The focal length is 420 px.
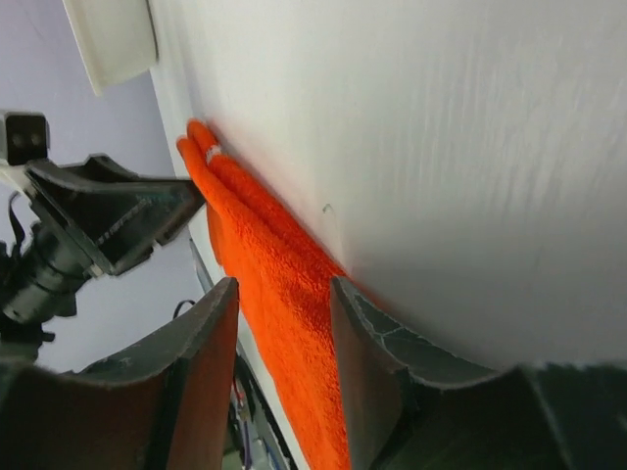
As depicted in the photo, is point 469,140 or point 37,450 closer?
point 37,450

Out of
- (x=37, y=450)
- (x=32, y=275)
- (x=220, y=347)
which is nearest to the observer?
(x=37, y=450)

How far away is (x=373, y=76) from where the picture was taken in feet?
0.344

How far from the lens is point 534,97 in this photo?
0.067m

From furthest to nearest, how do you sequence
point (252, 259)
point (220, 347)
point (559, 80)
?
point (252, 259) → point (220, 347) → point (559, 80)

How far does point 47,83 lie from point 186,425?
0.745 m

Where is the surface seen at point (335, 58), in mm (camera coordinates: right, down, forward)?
(6, -49, 119)

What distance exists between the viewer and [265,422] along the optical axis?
485 millimetres

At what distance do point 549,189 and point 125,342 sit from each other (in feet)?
3.171

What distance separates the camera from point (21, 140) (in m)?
0.319

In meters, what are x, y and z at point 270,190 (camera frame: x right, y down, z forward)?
(-0.021, -0.022, 0.210)

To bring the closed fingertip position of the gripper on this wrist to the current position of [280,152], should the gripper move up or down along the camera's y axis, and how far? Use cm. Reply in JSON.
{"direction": "up", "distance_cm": 5.3}

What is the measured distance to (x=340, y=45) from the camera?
11.5 centimetres

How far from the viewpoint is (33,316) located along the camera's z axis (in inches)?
13.73

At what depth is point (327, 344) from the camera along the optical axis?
0.160 metres

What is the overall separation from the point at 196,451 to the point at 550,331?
0.068 metres

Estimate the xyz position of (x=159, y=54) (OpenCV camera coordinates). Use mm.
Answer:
(-172, -202, 461)

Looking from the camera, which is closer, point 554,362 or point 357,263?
point 554,362

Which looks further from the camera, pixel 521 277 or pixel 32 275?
pixel 32 275

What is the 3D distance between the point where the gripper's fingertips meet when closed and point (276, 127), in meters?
0.070

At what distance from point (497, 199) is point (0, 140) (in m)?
0.360

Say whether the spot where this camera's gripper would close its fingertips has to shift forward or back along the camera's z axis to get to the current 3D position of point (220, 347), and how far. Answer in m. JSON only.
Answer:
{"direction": "back", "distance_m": 0.047}

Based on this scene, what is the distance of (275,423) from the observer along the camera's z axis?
0.442 meters

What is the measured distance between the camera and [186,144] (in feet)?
1.002

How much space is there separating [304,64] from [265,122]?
5.6 centimetres

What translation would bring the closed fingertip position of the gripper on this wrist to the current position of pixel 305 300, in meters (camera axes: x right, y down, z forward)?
(0.007, 0.009, 0.019)
